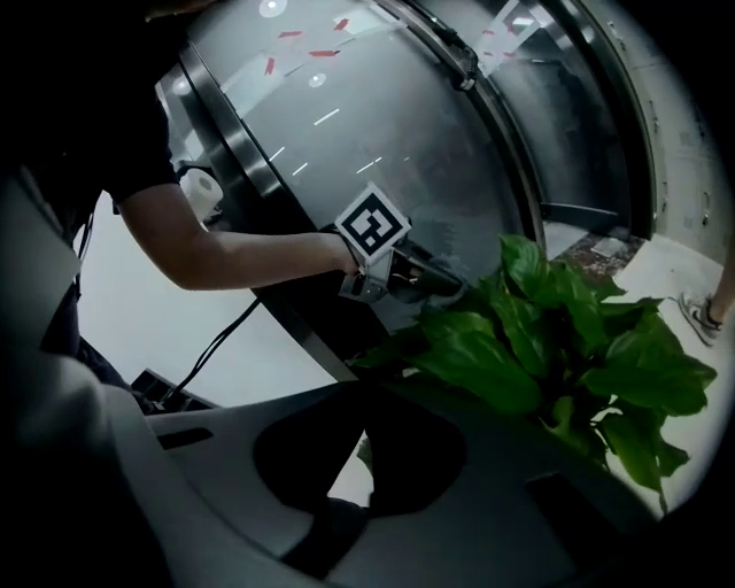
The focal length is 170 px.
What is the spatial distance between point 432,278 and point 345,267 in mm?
129

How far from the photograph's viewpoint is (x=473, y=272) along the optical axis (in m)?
0.54

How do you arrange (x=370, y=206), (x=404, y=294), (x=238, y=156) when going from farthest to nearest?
(x=238, y=156) > (x=404, y=294) > (x=370, y=206)

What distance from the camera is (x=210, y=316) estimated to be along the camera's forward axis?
37.9 cm

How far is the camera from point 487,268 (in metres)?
0.53

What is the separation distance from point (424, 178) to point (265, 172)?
46.4 cm

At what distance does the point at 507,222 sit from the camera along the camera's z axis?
45.7 cm

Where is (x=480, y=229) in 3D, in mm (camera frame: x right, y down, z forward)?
(359, -202, 478)

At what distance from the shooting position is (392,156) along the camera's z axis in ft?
1.35

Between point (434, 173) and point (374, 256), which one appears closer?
point (374, 256)

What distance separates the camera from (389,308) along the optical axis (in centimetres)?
59.8

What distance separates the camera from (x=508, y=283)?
21.1cm

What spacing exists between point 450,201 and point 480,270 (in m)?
0.26

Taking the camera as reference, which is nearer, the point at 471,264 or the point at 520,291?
the point at 520,291

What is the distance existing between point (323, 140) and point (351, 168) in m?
0.12

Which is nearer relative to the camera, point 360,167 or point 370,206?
point 370,206

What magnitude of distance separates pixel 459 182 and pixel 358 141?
1.026ft

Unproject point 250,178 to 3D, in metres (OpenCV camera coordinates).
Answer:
(-0.347, -0.339, 0.403)

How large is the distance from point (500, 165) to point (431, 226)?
0.30 metres

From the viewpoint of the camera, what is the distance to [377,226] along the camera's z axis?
7.41 inches

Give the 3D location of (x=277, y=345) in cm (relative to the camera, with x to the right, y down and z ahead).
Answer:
(-25.4, 14.8, 44.4)

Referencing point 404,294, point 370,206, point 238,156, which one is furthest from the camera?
point 238,156

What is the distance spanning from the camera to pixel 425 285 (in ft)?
0.77
